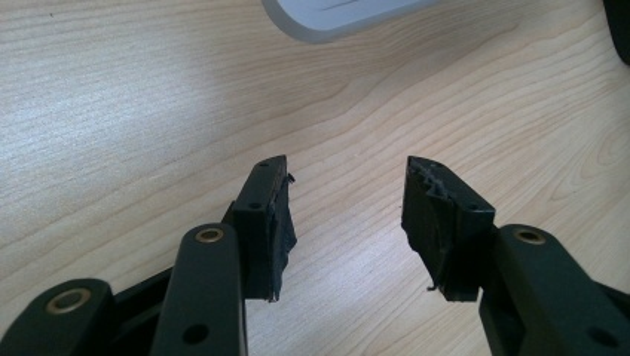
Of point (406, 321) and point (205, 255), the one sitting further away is point (406, 321).
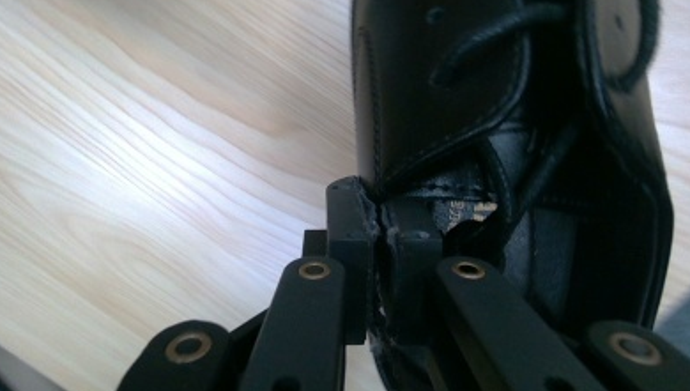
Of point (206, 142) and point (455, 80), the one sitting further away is point (206, 142).
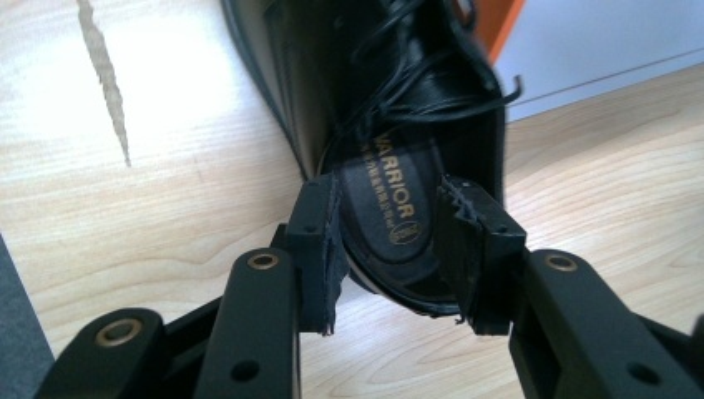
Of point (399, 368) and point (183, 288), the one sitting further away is point (399, 368).
